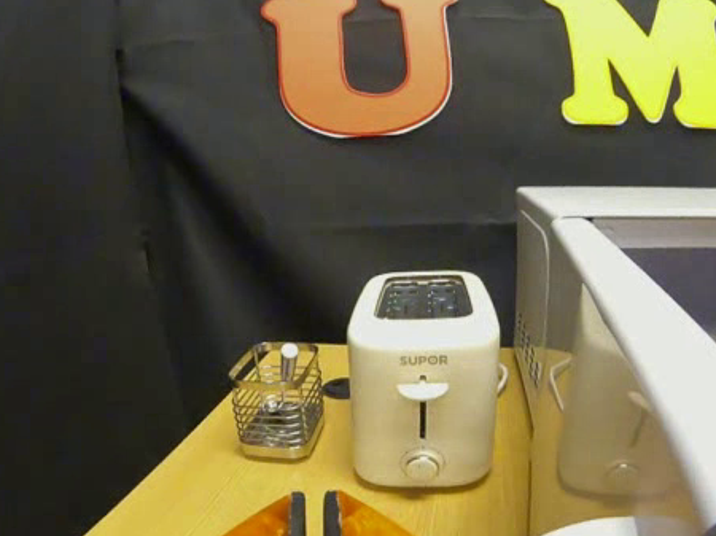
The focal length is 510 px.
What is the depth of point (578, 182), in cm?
70.7
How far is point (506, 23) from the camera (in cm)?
66.5
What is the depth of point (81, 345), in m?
0.709
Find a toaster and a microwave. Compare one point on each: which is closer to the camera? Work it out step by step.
Toaster: at (424, 318), depth ≈ 40.2 cm
Microwave: at (672, 363), depth ≈ 13.5 cm
Compare the depths: 13.5 < 40.2
Closer to the camera: microwave
